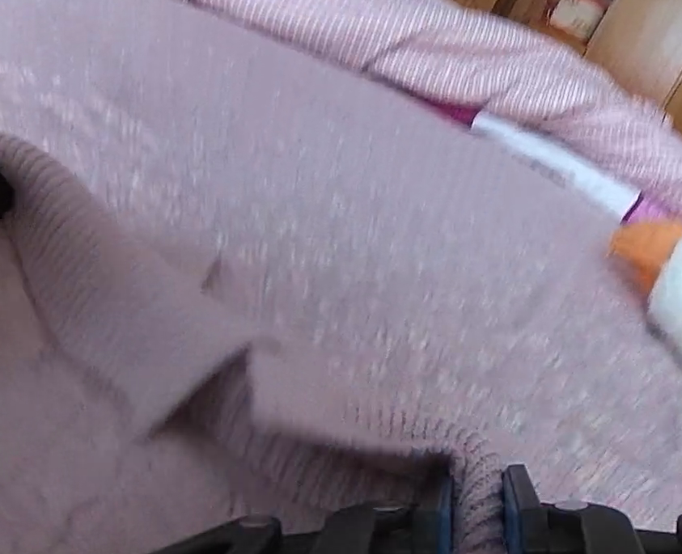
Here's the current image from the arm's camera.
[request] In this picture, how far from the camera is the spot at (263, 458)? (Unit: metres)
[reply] 0.157 metres
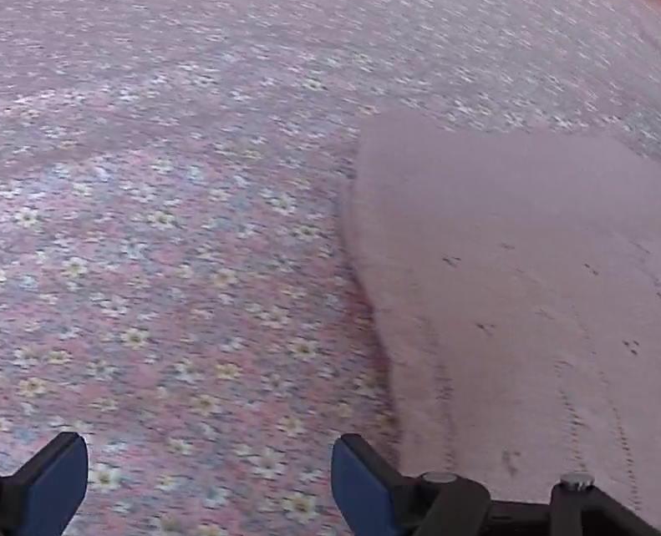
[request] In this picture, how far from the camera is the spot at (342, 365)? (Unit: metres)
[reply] 0.257 metres
